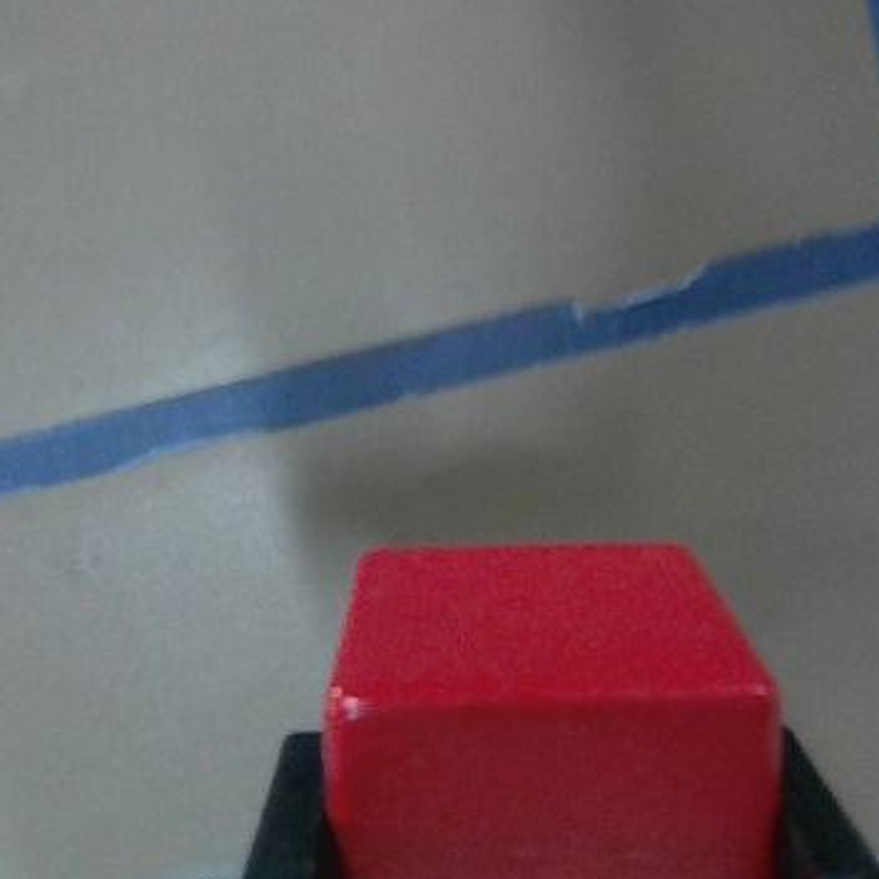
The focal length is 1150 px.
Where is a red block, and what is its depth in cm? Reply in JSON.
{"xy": [551, 745], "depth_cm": 13.1}
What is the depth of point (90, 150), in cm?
19.4
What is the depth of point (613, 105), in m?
0.191
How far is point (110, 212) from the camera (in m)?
0.195
